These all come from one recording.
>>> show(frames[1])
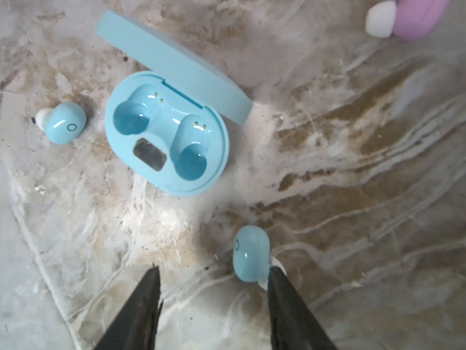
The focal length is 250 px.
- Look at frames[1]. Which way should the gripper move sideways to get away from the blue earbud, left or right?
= right
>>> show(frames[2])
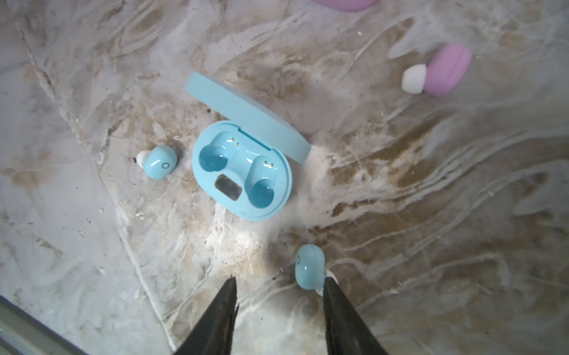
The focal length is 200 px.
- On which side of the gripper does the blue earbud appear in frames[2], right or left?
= left
